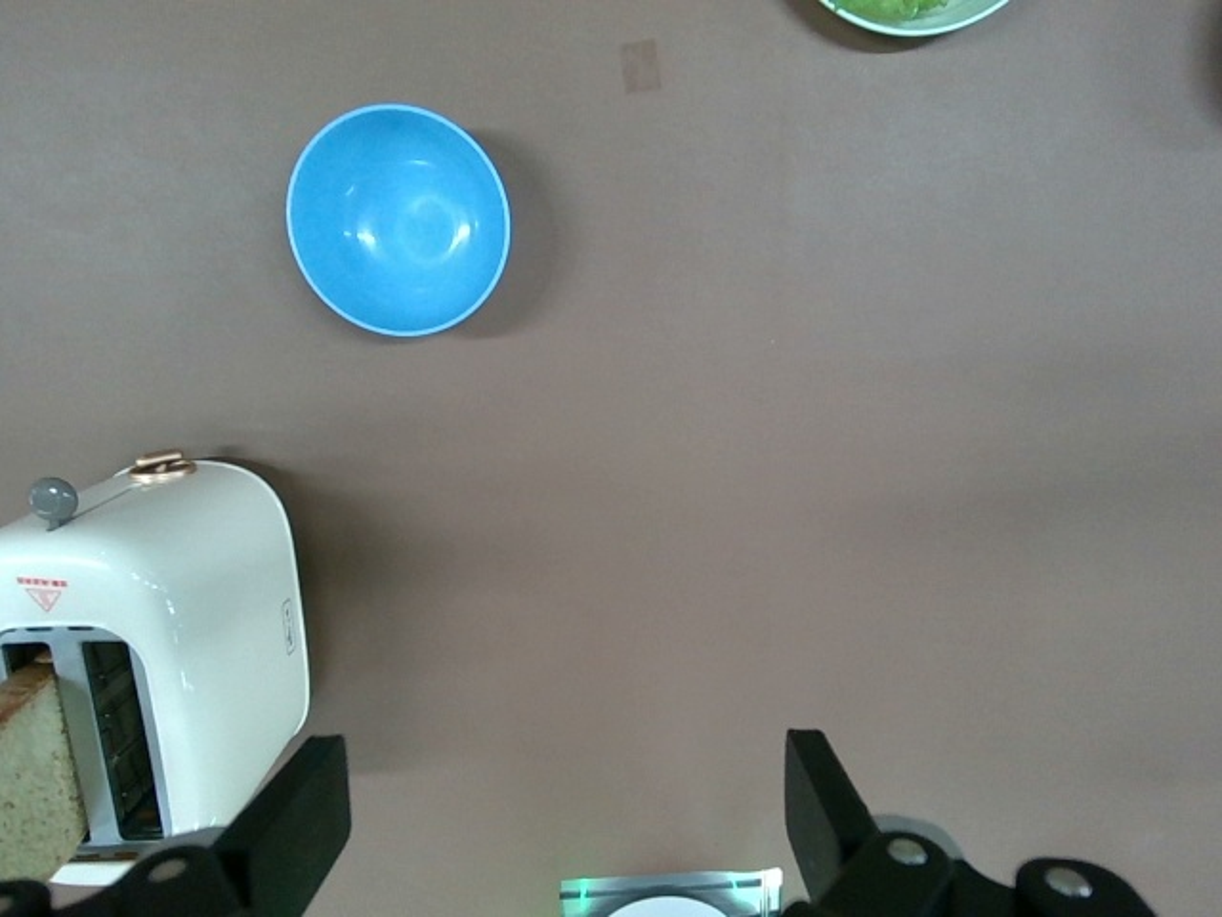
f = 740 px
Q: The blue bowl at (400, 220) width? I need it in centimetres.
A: Looks like 13.7 cm.
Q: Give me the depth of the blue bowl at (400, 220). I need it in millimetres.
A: Maybe 492 mm.
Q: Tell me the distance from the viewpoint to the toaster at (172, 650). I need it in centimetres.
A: That's 39.9 cm.
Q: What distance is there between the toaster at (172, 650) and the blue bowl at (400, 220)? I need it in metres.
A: 0.296 m
